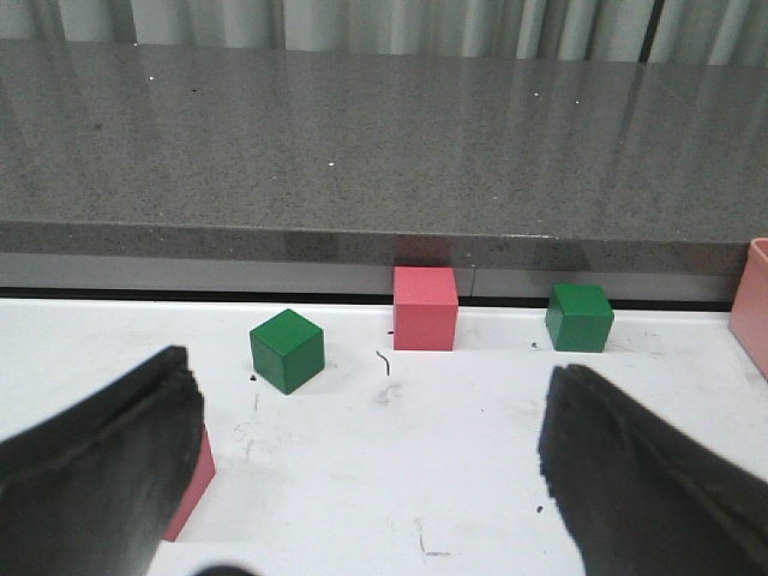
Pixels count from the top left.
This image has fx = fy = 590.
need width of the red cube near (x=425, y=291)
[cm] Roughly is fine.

6 centimetres

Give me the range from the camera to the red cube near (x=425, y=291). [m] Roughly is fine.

0.57 metres

